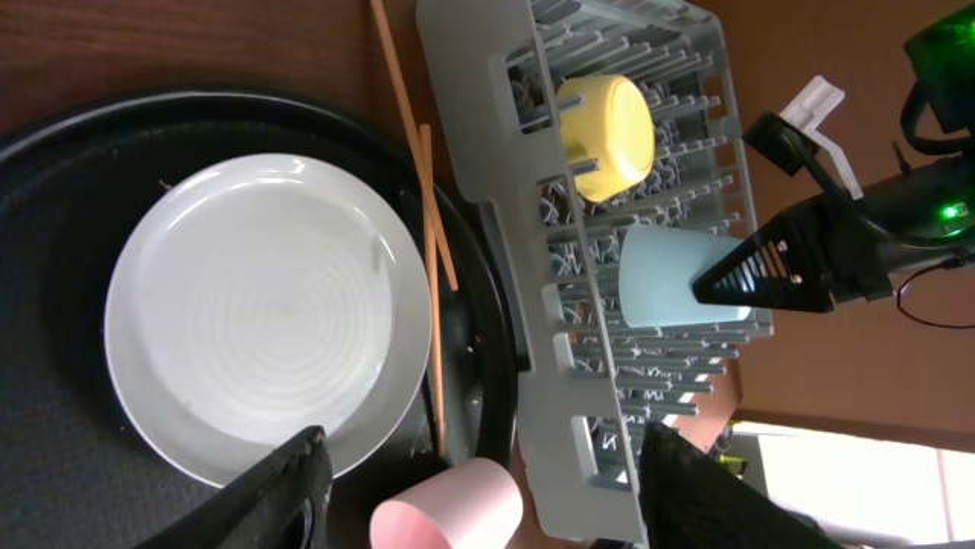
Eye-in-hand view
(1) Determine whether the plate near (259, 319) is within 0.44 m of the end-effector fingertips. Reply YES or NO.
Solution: YES
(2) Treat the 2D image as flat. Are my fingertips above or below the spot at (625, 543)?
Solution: above
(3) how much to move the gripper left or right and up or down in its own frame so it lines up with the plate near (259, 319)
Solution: left by 0.130 m, down by 0.074 m
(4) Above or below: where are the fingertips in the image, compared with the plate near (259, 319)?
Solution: below
